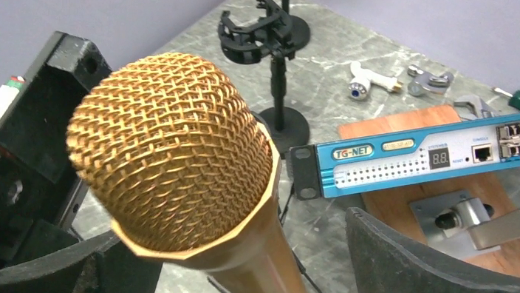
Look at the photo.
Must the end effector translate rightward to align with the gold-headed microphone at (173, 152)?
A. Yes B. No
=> B.
